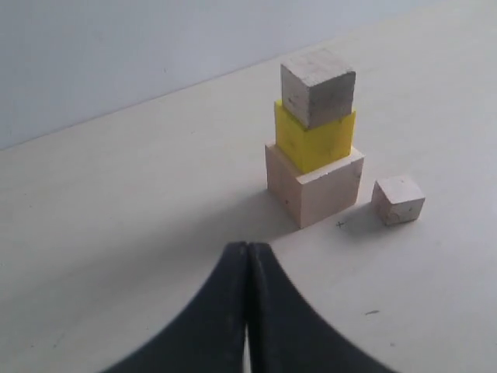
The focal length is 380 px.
Q: What sign is the small wooden cube at pixel (397, 200)'s horizontal offset from centre if leftward counts as positive, positive or negative?
A: negative
Q: In a horizontally flipped copy of this photo, which side of the small wooden cube at pixel (397, 200) would the large cube at pixel (313, 196) be on: right or left?
A: right
